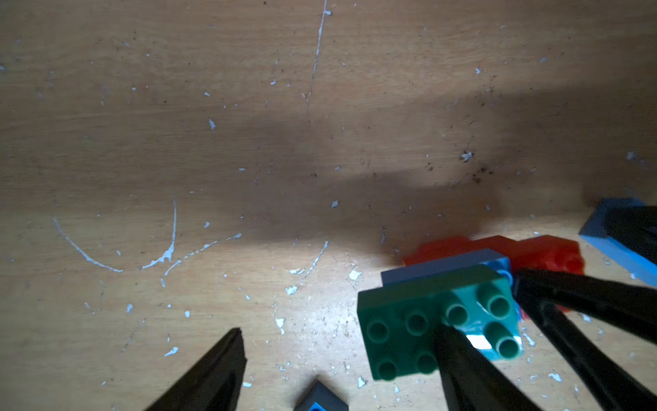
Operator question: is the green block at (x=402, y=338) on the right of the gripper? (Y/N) Y.
